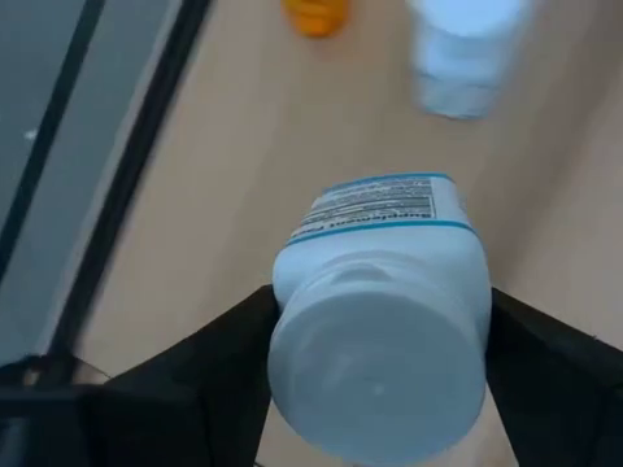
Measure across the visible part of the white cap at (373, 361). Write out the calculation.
True span ≈ 3.9 cm
Opposite edges: (269, 361), (483, 361)
Apparent span = 483 − 269 = 214 px
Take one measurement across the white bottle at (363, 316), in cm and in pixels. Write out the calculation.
True span ≈ 4.2 cm
Opposite edges: (283, 312), (488, 324)
Apparent span = √((488 − 283)² + (324 − 312)²) = 205 px
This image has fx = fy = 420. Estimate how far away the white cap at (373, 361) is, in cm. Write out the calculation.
Distance = focal length × true span / apparent span = 420 × 3.9 / 214 = 7.7 cm
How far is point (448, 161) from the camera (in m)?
0.234
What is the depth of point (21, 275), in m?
1.185
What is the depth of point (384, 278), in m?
0.074
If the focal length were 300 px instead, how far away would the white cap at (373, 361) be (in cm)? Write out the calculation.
Distance = focal length × true span / apparent span = 300 × 3.9 / 214 = 5.5 cm
